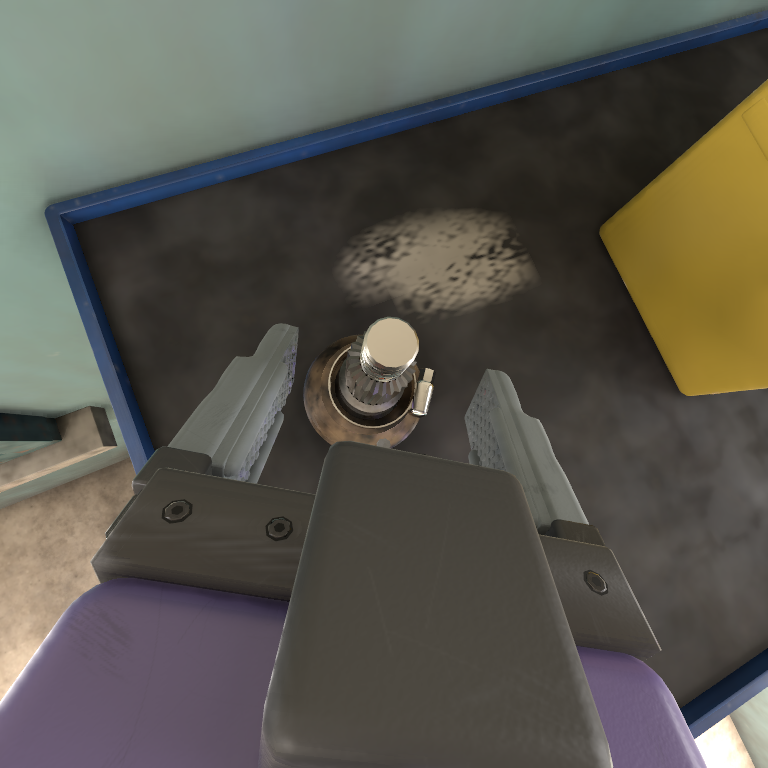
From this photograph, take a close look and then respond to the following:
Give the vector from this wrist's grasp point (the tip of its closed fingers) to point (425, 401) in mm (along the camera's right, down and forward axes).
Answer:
(18, 12, 15)

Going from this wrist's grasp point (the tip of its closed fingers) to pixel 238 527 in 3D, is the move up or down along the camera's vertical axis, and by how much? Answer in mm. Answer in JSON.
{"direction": "down", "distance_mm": 29}

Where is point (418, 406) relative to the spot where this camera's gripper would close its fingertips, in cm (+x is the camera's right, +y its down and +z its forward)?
(1.5, 1.5, 1.4)

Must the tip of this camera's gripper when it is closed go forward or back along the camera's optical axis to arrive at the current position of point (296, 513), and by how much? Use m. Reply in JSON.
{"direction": "back", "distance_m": 0.090}

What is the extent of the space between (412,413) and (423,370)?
22mm

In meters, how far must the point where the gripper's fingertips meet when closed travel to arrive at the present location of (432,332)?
0.107

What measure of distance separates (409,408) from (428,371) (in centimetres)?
2.1

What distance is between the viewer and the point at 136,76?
0.184 meters

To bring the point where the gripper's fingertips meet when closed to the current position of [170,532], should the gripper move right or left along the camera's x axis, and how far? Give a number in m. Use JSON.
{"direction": "left", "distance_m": 0.037}

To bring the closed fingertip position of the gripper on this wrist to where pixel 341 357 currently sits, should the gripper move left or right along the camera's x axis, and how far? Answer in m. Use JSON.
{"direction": "left", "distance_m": 0.022}

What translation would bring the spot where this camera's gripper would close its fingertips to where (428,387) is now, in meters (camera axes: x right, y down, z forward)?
(0.020, 0.006, 0.016)

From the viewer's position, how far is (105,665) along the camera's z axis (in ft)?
0.147

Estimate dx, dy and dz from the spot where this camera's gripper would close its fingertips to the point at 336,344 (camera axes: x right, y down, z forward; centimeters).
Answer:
(-2.7, -1.8, 4.0)

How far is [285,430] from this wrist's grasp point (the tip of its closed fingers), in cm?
10.3

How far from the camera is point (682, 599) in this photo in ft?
0.807

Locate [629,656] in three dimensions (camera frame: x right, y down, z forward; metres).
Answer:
(0.042, 0.046, 0.062)

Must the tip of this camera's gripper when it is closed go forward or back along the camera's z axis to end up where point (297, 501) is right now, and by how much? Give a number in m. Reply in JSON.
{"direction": "back", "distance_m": 0.088}

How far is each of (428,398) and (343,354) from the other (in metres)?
0.046

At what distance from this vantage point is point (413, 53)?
0.234 m

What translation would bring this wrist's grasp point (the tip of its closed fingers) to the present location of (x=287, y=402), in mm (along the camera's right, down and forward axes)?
(-64, 16, 76)
